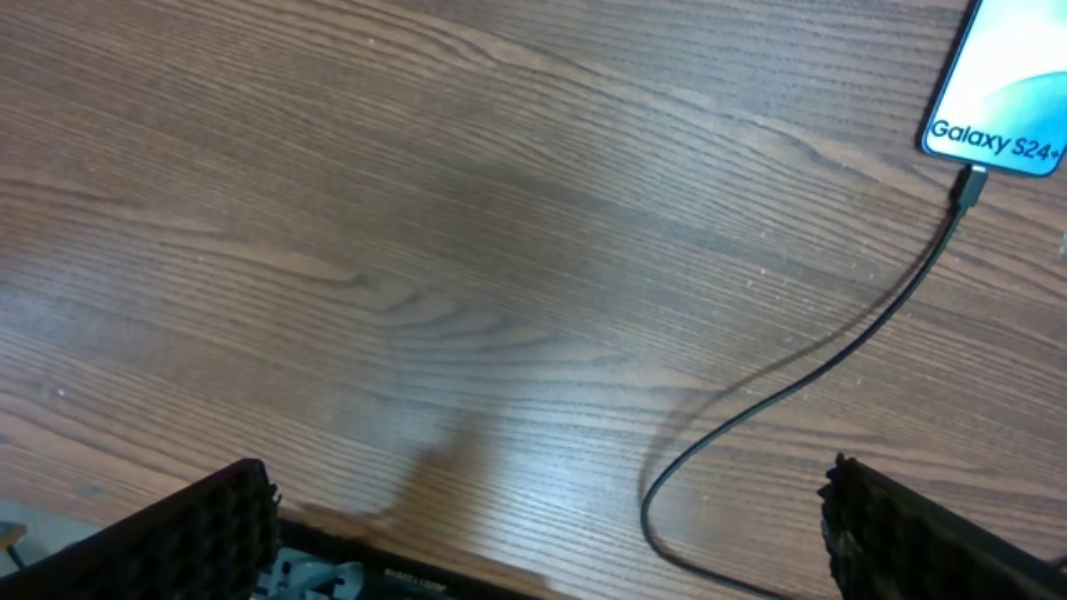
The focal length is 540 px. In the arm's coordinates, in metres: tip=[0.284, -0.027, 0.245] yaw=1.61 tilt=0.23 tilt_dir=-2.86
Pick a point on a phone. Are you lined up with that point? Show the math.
Phone: pixel (997, 114)
Where the gripper would land: (556, 263)
Error right in the image ~ 0.242 m
Error up in the image ~ 0.090 m
Image right, in the arm's axes = (cos(yaw), sin(yaw)) = (cos(1.61), sin(1.61)) = (-0.039, 0.999)
Image up, in the arm's axes = (-sin(yaw), cos(yaw)) = (-0.999, -0.039)
Move = error right * image right + error up * image up = 0.242 * (-0.039, 0.999) + 0.090 * (-0.999, -0.039) = (-0.099, 0.238) m
New position = tip + move = (0.284, -0.027) + (-0.099, 0.238) = (0.185, 0.211) m
Distance to move = sqrt((-0.099)**2 + 0.238**2) = 0.258 m
Lined up (within 0.02 m)? 0.258 >= 0.02, so no
